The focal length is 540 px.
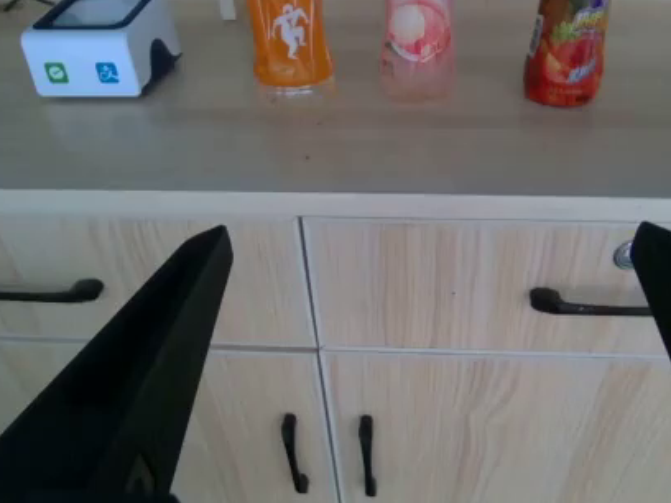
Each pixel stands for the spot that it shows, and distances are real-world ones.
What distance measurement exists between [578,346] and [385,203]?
0.208m

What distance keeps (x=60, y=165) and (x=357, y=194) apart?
218 mm

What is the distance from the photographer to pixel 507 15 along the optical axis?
58.8 cm

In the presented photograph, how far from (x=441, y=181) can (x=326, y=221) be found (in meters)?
0.081

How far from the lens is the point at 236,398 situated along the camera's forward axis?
0.512m

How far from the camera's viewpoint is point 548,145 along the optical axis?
38.5 cm

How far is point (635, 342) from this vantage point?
410 millimetres

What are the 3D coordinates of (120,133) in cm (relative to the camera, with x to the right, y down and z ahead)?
(-16.4, -9.0, 43.7)

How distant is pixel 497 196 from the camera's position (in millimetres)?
339

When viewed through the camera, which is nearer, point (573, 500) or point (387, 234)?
point (387, 234)

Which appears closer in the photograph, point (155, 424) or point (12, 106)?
point (155, 424)

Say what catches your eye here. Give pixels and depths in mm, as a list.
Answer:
- drawer fronts (466, 288): 387 mm

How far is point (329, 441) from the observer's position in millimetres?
542

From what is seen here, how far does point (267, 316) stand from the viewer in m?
0.434

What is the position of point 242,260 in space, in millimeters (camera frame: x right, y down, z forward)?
(-66, 7, 398)

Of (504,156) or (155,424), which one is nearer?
(155,424)

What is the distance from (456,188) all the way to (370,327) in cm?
13.9

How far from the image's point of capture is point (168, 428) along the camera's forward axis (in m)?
0.089
